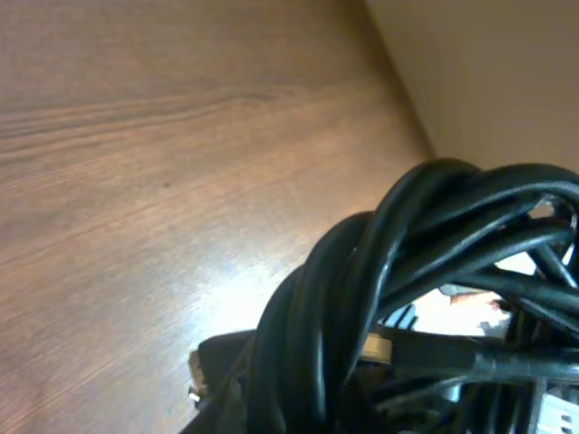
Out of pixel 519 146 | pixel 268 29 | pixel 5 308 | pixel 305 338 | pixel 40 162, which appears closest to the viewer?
pixel 305 338

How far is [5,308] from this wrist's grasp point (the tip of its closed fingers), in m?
0.267

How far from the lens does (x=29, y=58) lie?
328 mm

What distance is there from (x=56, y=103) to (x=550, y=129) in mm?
759

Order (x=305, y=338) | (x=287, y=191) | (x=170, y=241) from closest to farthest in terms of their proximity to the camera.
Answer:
1. (x=305, y=338)
2. (x=170, y=241)
3. (x=287, y=191)

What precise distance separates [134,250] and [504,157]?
2.311 ft

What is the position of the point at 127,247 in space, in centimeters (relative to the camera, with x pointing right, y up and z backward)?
(-14.0, -2.7, -34.0)

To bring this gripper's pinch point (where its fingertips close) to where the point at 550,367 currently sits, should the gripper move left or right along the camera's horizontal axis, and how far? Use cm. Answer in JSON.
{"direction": "right", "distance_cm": 7.1}

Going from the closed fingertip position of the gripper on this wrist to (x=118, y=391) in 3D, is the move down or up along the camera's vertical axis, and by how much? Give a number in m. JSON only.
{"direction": "down", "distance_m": 0.102}

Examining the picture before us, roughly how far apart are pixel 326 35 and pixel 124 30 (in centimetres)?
36.6

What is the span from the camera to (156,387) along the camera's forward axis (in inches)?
12.82

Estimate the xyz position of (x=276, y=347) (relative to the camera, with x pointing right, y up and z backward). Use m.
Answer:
(-0.003, -0.027, -0.079)

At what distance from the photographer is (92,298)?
1.022 ft

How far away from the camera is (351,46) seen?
708mm

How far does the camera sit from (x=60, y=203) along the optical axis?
1.032 ft

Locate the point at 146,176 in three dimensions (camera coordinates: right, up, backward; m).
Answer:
(-0.134, 0.038, -0.370)

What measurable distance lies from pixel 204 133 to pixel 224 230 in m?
0.110

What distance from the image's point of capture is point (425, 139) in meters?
0.817

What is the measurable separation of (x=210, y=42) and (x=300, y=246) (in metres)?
0.270

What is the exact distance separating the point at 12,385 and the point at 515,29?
32.77 inches

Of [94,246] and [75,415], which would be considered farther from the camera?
[94,246]

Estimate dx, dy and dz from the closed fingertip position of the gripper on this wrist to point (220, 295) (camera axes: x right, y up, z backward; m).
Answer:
(-0.070, -0.044, -0.294)

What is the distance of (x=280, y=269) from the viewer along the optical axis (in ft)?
1.480

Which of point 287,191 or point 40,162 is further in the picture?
point 287,191

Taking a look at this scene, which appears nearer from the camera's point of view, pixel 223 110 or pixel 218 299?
pixel 218 299

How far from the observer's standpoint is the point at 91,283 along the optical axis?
314 millimetres

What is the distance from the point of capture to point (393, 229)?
8.8 centimetres
